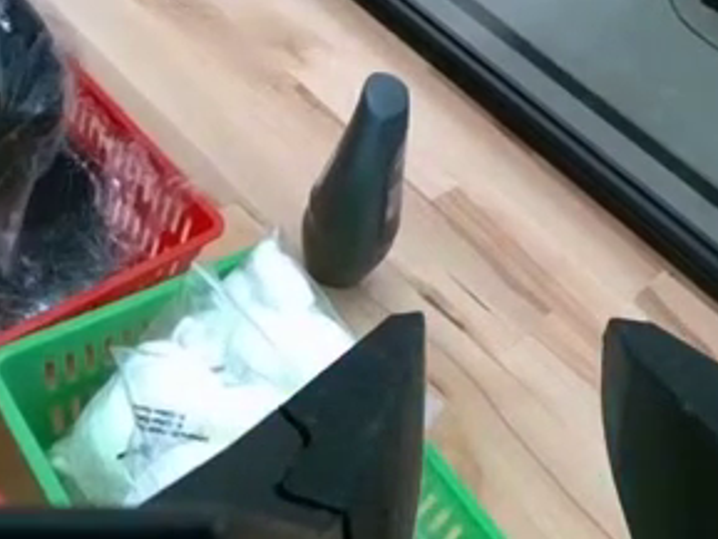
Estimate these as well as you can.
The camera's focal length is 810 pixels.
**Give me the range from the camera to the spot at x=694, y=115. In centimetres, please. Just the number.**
220.3

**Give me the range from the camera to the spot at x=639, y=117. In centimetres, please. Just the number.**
213.1

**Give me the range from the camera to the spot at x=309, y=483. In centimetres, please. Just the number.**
6.4

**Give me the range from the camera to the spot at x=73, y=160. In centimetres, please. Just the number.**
35.2

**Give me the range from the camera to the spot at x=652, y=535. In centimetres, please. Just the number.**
8.8

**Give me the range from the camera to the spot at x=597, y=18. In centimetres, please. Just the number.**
242.9

